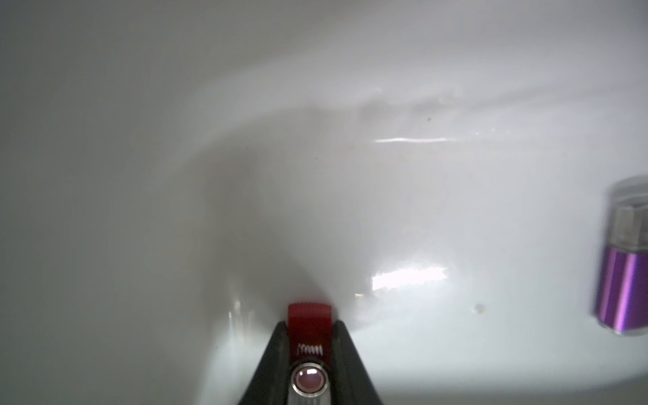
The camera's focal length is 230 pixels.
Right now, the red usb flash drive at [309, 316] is 0.8cm from the gripper tips.
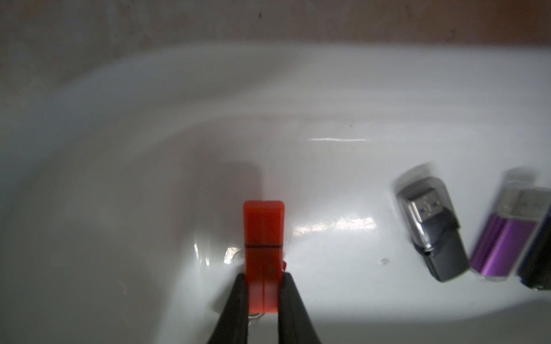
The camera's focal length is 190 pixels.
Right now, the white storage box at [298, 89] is 8.6cm from the gripper tips.
